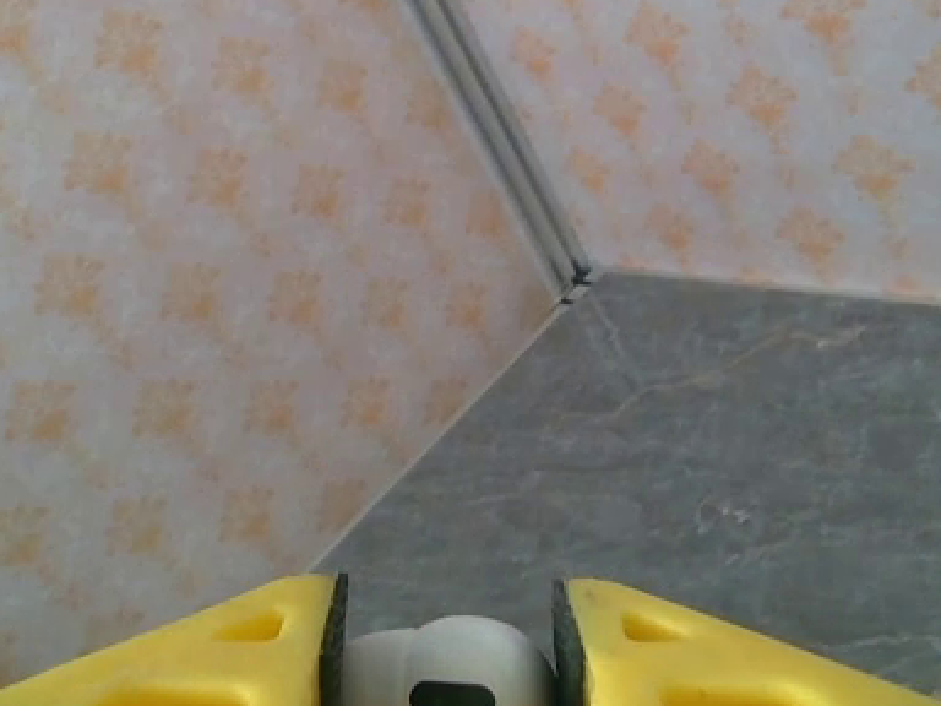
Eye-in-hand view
the earbud left-right offset (cm; count left as positive): 0.1
distance from camera to the earbud (cm): 8.7
